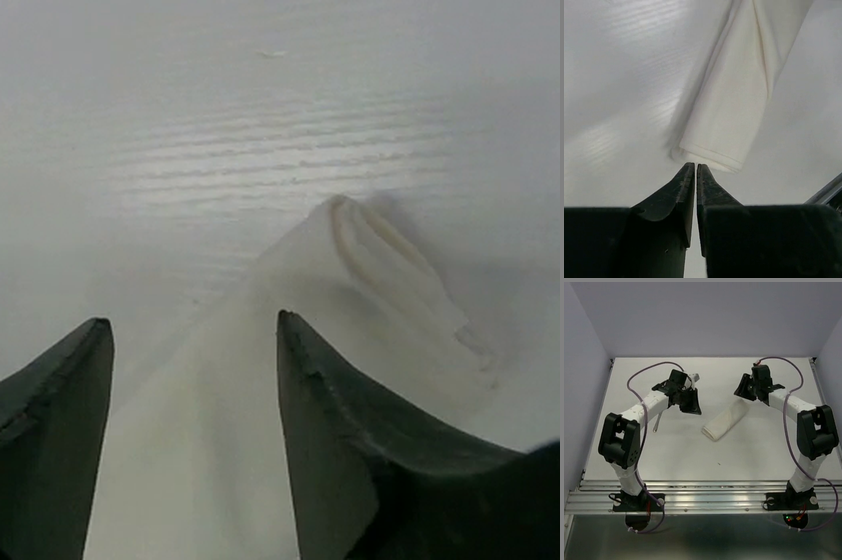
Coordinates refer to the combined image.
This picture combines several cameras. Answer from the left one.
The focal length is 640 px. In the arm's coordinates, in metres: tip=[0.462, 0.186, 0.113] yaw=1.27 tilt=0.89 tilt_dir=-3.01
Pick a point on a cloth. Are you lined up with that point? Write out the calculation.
Cloth: at (389, 291)
Where the gripper would land if it went straight down: (313, 281)
Error right in the picture ≈ 0.027 m
Error up in the picture ≈ -0.002 m
Picture right, in the arm's axes = (cos(yaw), sin(yaw)) = (cos(1.27), sin(1.27)) = (0.296, 0.955)
Picture up, in the arm's axes = (-sin(yaw), cos(yaw)) = (-0.955, 0.296)
Move = error right × picture right + error up × picture up = 0.027 × (0.296, 0.955) + (-0.002) × (-0.955, 0.296) = (0.010, 0.025) m
Target = tip + move = (0.462, 0.186) + (0.010, 0.025) = (0.472, 0.211) m
Length of the move = √(0.010² + 0.025²) = 0.027 m
Lined up (within 0.02 m)? 0.027 ≥ 0.02, so no
